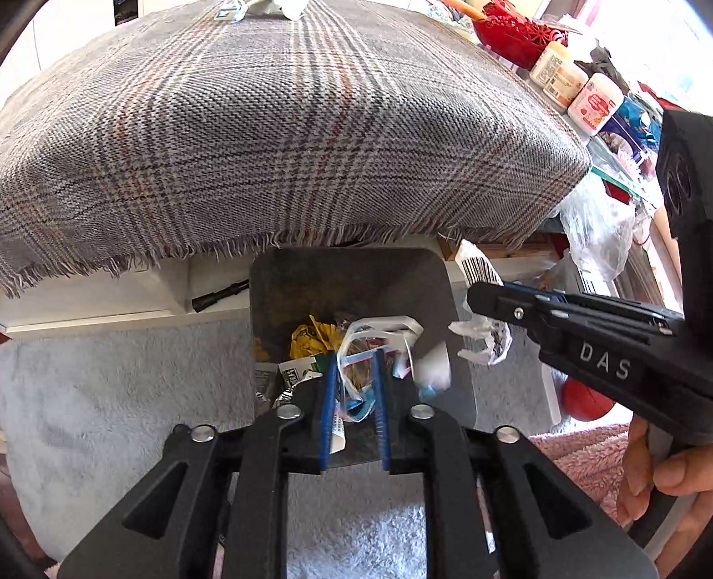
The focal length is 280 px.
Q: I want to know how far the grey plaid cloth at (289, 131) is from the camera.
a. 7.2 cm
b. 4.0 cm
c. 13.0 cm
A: c.
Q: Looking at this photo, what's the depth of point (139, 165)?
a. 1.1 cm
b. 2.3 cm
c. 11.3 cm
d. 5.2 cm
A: c.
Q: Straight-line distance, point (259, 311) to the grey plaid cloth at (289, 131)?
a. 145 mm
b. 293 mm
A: a.
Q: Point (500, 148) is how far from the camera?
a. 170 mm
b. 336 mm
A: a.
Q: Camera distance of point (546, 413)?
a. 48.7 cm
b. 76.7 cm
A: a.
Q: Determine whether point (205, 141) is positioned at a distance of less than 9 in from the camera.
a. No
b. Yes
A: b.
